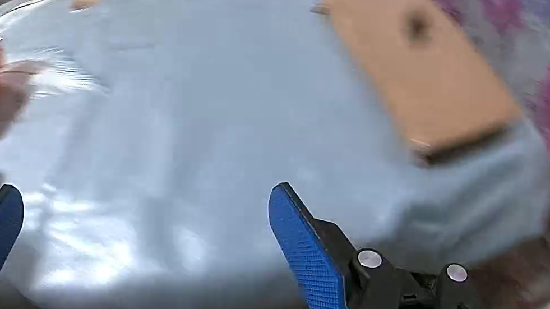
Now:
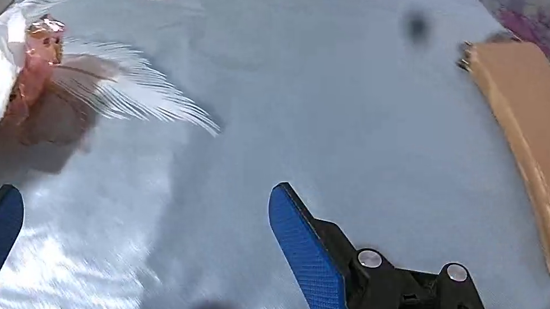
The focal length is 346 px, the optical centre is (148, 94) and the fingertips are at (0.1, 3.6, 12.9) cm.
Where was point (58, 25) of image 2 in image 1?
[0, 35]
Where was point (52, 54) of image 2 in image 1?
out of view
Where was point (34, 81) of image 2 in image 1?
out of view
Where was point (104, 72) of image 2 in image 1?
[36, 69]
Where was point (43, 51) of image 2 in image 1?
out of view
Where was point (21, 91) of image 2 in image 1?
out of view
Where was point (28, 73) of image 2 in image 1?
out of view
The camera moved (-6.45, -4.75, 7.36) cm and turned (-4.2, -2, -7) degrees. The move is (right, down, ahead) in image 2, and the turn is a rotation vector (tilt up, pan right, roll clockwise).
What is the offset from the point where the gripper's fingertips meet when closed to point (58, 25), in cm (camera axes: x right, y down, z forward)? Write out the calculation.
In image 1: (0, 35)
Lens distortion: too large to triangulate
Depth: about 26.6 cm
Right of the camera: about -7.2 cm
Down from the camera: about -5.6 cm
From the fingertips = (right, down, depth) - fingertips = (-7.2, -5.6, 26.6) - (0.1, 3.6, 12.9) = (-7.3, -9.2, 13.7) cm
Between the fingers? no
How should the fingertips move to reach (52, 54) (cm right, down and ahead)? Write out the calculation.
In image 1: out of view, so can't triangulate
Depth: about 26.6 cm
Right of the camera: about -7.6 cm
Down from the camera: about -3.2 cm
From the fingertips = (right, down, depth) - fingertips = (-7.6, -3.2, 26.6) - (0.1, 3.6, 12.9) = (-7.7, -6.8, 13.7) cm
Between the fingers? no
